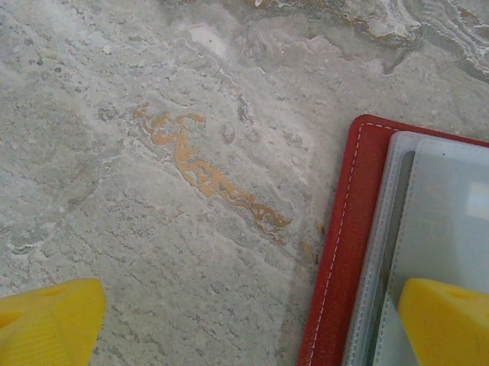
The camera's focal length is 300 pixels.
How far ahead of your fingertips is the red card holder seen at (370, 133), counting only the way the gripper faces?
3.6 cm
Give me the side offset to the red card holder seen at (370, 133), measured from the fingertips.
right: 4.2 cm
